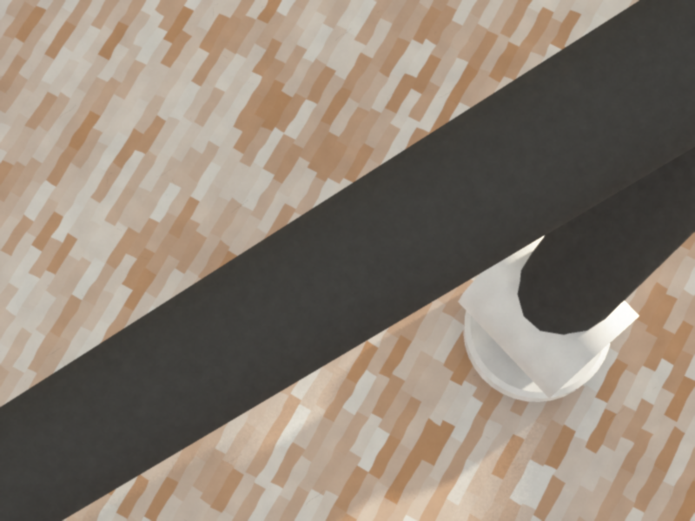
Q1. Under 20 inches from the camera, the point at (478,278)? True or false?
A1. False

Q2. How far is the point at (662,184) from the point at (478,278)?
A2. 7.8 inches

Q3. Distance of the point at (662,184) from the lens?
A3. 21.3 inches

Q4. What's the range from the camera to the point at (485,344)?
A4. 31.8 inches

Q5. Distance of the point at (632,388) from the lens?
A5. 32.6 inches

